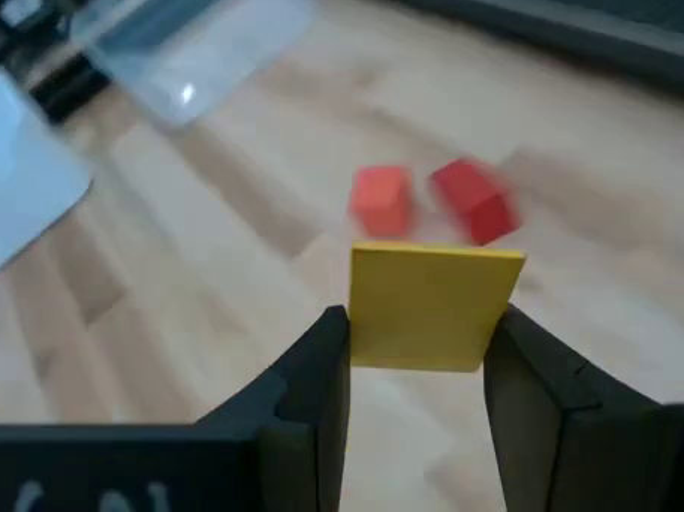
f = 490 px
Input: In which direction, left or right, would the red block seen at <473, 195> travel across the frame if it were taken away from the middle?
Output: Right.
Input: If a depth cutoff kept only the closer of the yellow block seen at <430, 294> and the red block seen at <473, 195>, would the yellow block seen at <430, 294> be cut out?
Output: No.
